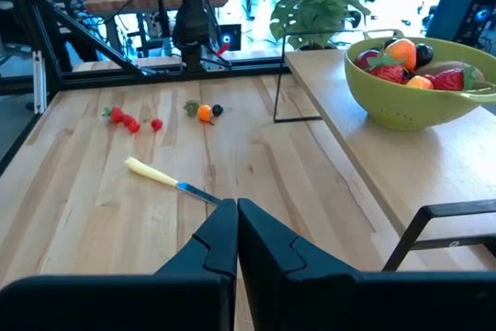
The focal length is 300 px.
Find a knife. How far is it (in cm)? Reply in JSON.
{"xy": [142, 169], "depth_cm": 51.3}
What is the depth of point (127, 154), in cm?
56.1
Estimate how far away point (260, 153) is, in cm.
54.9
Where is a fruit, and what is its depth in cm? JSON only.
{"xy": [400, 50], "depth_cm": 30.8}
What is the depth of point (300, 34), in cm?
62.4
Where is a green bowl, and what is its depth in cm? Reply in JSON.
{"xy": [405, 108], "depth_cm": 29.3}
